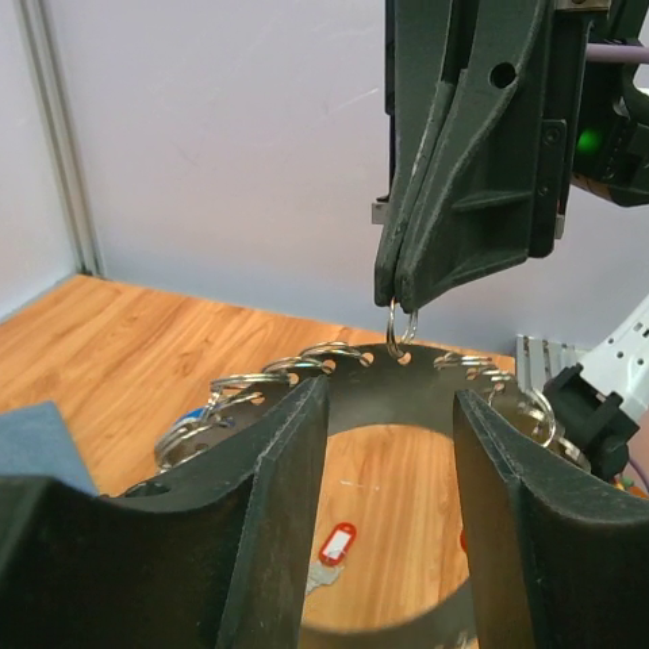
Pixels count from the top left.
does the tool need to go right to center on the red tag at pixel column 341, row 540
no
how far in front of the tool tip is the red tag at pixel column 341, row 540, along the approach
In inches, please. Round it. Number only.
3
